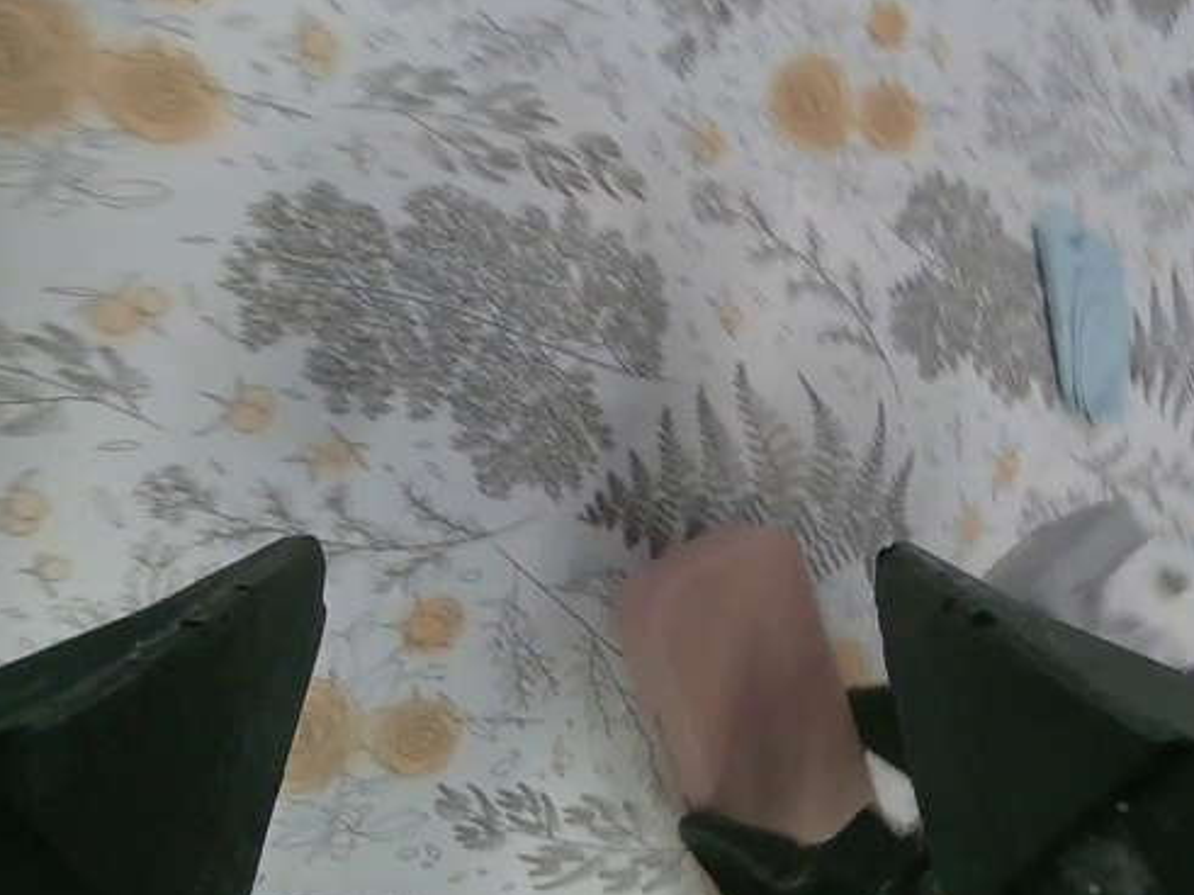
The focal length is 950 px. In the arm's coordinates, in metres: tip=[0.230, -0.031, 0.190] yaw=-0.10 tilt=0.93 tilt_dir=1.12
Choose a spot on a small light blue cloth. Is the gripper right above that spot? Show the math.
Small light blue cloth: pixel (1085, 314)
Spot straight below the gripper: (372, 479)
Error right in the picture: about 0.328 m
Error up in the picture: about 0.073 m
Picture right, in the arm's axes = (cos(yaw), sin(yaw)) = (cos(-0.10), sin(-0.10)) = (0.995, -0.100)
Picture up, in the arm's axes = (-sin(yaw), cos(yaw)) = (0.100, 0.995)
Move = error right * picture right + error up * picture up = 0.328 * (0.995, -0.100) + 0.073 * (0.100, 0.995) = (0.334, 0.040) m
New position = tip + move = (0.230, -0.031) + (0.334, 0.040) = (0.564, 0.009) m
Length of the move = sqrt(0.334^2 + 0.040^2) = 0.336 m
Lined up (within 0.02 m)? 0.336 >= 0.02, so no
